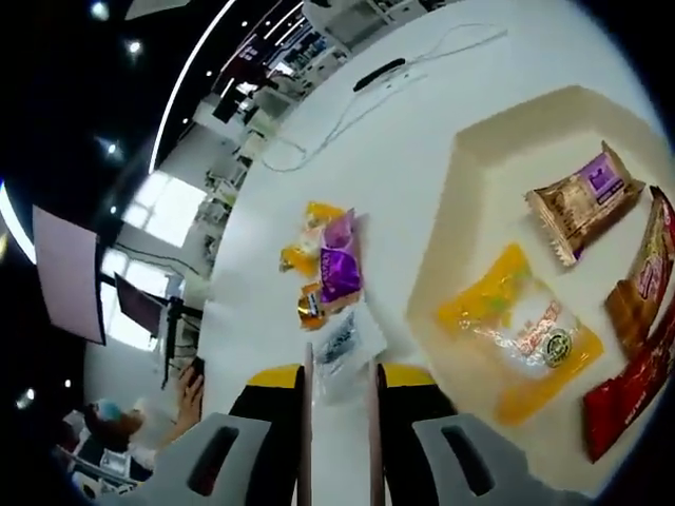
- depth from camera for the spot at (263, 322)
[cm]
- 27.2 centimeters
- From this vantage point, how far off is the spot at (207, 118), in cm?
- 325.3 centimeters
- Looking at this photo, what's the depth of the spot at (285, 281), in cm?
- 31.3 centimeters
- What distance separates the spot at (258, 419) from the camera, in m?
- 0.055 meters
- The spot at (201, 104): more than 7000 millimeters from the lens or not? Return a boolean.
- false
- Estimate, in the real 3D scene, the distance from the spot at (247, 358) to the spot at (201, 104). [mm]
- 5043 millimeters
